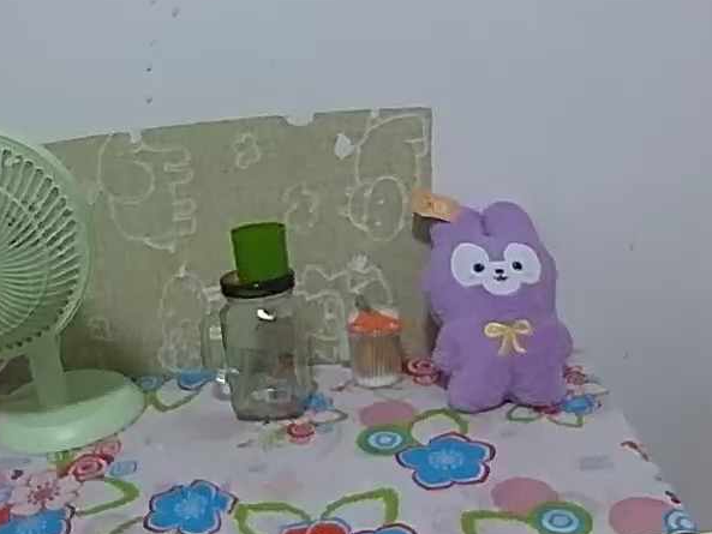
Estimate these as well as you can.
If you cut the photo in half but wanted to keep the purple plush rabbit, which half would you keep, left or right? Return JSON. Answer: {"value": "right"}
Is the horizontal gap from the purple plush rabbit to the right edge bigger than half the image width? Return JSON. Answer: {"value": "no"}
